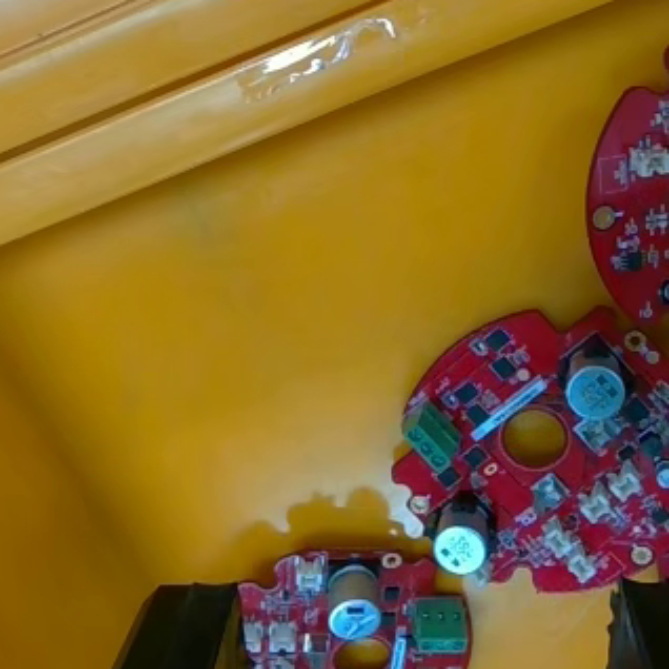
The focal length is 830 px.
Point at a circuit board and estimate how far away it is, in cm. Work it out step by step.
Location: (613, 497)
Edges: (450, 348), (656, 553)
Size in pixels = sqrt((656 - 450)^2 + (553 - 348)^2) = 291 px
Real size ≈ 9.0 cm
Distance from the camera = focal length * real size / size in pixels = 830 * 9.0 / 291 = 25.7 cm
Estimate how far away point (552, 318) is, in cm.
24.0
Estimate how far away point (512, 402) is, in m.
0.244
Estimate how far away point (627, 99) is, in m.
0.208
